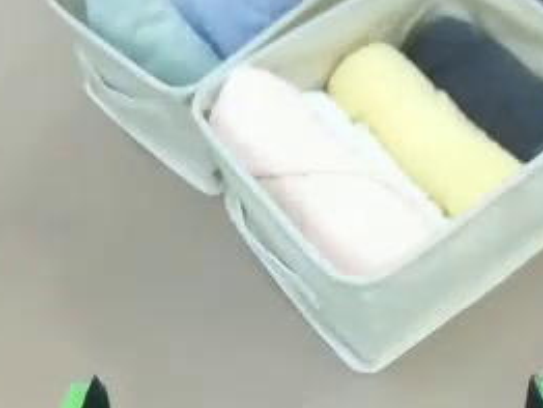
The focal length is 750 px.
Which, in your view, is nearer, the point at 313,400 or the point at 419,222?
the point at 419,222

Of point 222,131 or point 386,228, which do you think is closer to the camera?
point 386,228

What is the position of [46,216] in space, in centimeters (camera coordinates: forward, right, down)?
(70.5, -21.7, 1.2)

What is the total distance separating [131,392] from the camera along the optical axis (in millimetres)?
599

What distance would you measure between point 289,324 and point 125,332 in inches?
5.53

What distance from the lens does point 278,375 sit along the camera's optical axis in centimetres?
59.1

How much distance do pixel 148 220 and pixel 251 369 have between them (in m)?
0.177

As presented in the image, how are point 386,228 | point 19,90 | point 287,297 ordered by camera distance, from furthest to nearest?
point 19,90, point 287,297, point 386,228

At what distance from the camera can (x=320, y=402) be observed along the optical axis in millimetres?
574

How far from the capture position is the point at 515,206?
51.1 centimetres

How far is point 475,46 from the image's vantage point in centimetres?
64.3

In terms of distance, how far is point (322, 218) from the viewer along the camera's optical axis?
510mm

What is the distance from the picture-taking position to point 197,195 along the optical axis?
69.4 centimetres

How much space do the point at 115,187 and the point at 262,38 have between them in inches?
8.60

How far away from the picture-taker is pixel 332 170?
20.70 inches

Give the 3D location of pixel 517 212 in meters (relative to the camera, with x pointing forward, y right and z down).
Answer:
(0.523, 0.177, 0.006)

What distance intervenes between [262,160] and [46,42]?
0.415 m

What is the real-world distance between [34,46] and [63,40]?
3.6 cm

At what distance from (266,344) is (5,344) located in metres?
0.236

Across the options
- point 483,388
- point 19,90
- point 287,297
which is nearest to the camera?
point 483,388

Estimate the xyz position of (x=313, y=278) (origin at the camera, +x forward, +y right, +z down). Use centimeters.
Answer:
(51.0, 2.9, 5.1)

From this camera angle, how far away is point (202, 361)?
0.606m
